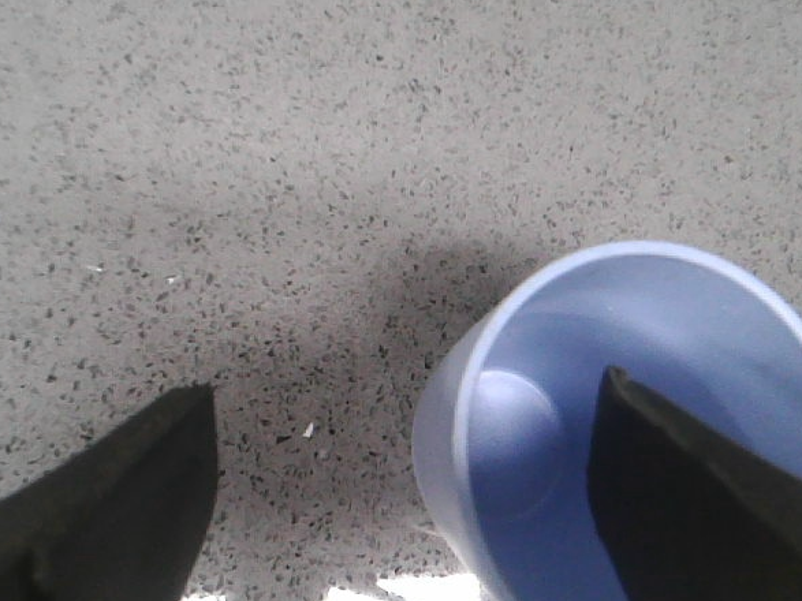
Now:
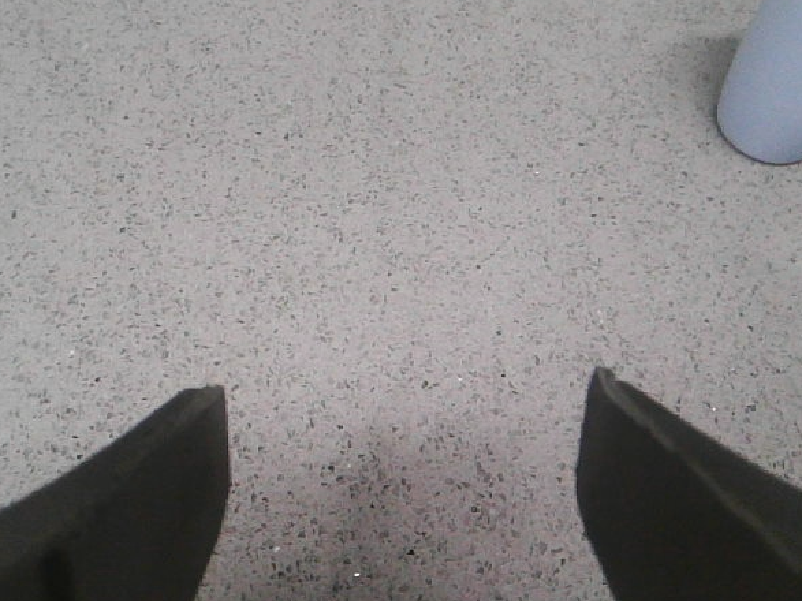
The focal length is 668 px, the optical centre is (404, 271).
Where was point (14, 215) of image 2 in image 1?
out of view
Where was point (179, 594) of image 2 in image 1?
on the gripper
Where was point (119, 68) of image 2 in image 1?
[47, 270]
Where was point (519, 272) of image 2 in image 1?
out of view
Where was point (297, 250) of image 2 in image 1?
out of view
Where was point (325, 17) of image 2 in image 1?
[390, 189]
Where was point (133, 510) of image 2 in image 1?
on the gripper
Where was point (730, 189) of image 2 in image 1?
out of view
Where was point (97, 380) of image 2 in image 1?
out of view
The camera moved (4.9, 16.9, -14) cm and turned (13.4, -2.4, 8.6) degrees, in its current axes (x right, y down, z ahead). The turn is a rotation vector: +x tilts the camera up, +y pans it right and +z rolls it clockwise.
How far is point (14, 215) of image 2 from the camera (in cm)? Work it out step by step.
In image 1: out of view, so can't triangulate
Depth by eye ≈ 30.2 cm
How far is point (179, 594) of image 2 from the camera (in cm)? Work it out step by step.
In image 1: it moves with the camera, so can't triangulate
Depth by eye ≈ 9.4 cm
